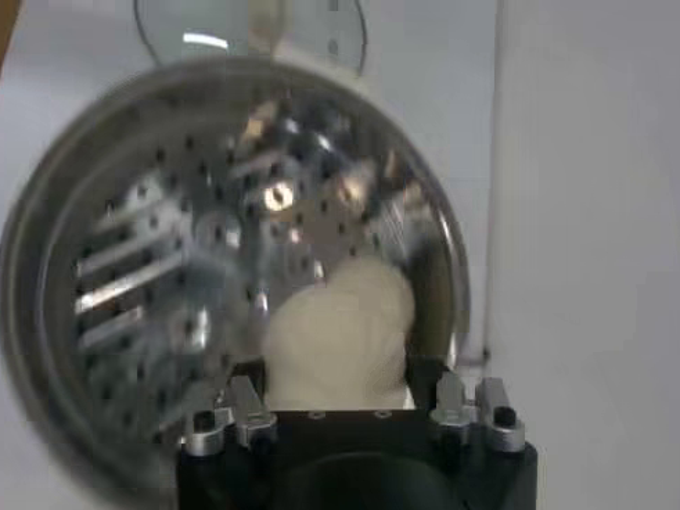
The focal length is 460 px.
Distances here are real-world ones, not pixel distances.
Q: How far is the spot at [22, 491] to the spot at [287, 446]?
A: The spot at [22, 491] and the spot at [287, 446] sit about 0.393 m from each other.
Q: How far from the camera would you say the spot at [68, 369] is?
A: The z-distance from the camera to the spot at [68, 369] is 0.289 m.
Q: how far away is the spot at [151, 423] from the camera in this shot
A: From the lens, the spot at [151, 423] is about 0.306 m away.
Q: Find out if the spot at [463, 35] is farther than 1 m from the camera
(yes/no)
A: No.
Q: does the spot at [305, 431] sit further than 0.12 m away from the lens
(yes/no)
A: Yes.
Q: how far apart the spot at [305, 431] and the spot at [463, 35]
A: The distance separating the spot at [305, 431] and the spot at [463, 35] is roughly 0.680 m.
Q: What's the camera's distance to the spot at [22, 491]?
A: The depth at the spot at [22, 491] is 0.389 m.
